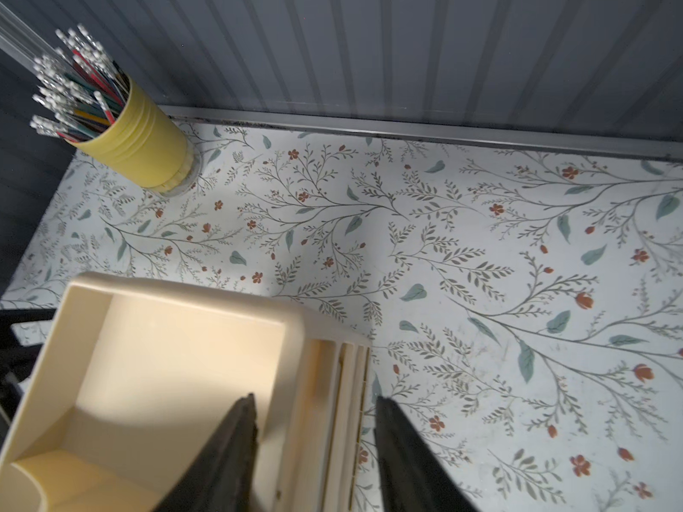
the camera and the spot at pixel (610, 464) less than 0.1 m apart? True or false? false
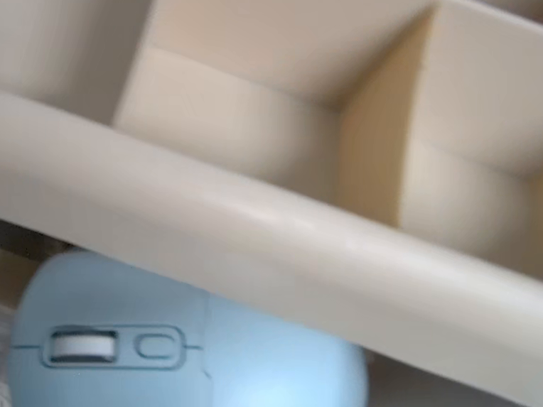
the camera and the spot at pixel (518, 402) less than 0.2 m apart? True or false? true
